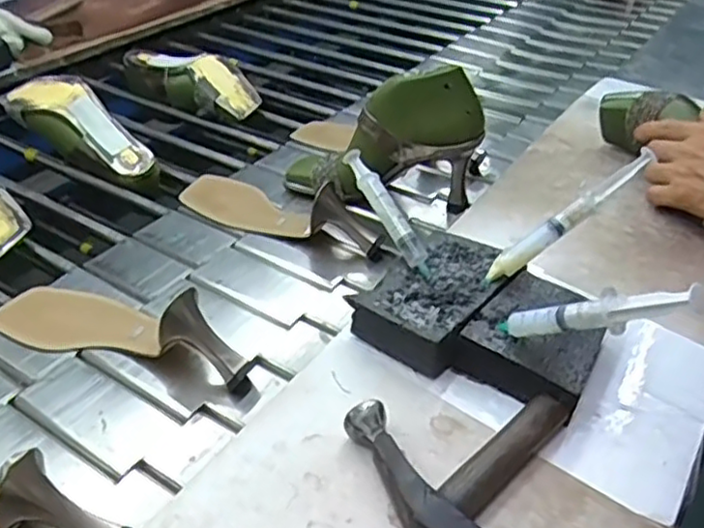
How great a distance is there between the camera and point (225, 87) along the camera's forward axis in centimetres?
94.7

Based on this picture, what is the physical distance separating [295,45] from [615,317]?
94.9 cm

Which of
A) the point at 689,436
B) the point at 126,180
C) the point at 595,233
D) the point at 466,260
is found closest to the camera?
the point at 689,436

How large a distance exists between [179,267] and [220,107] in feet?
1.106

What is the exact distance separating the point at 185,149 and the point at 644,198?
0.561 metres

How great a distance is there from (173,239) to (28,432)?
25.8 cm

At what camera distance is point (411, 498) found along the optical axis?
38.7 cm

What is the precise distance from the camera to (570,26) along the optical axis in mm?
1351

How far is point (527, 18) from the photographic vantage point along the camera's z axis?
1422 mm

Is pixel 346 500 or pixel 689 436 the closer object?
pixel 346 500

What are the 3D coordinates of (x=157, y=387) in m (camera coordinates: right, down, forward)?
(-0.158, 0.100, 0.562)

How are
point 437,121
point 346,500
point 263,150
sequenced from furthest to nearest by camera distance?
point 263,150
point 437,121
point 346,500

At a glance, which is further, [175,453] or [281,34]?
[281,34]

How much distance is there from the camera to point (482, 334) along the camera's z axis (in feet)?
1.573

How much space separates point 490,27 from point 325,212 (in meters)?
0.841

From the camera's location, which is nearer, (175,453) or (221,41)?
(175,453)

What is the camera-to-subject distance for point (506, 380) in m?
0.474

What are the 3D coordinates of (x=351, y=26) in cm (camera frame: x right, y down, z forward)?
(-0.1, -44.4, 130.2)

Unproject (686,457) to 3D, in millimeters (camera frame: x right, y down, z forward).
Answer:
(214, 124, 445)

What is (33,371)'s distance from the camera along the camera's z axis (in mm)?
569

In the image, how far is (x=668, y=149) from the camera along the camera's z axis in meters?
0.658

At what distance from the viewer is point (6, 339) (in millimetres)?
590

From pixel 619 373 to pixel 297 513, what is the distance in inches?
9.91
